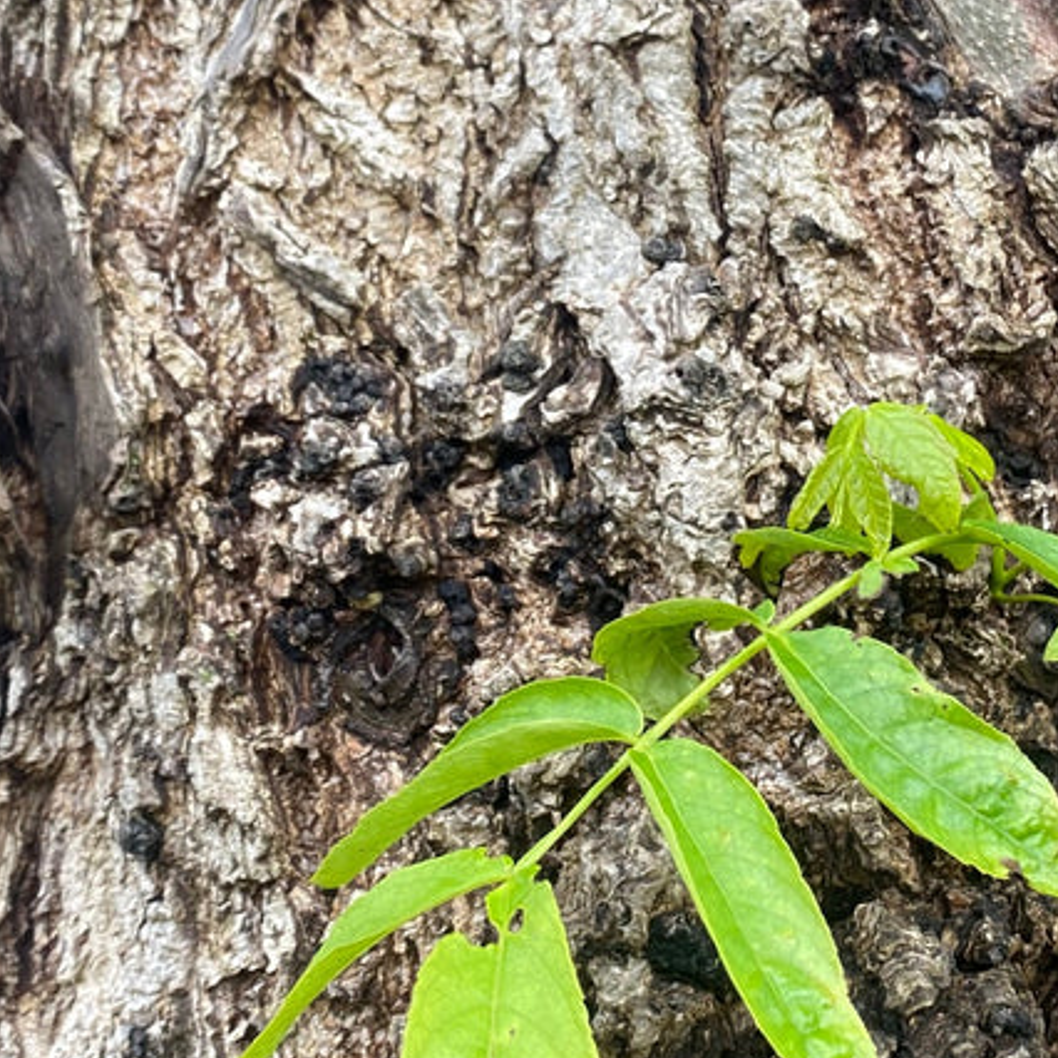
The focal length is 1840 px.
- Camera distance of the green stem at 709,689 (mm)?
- The green stem at 709,689 sits about 311 mm away.
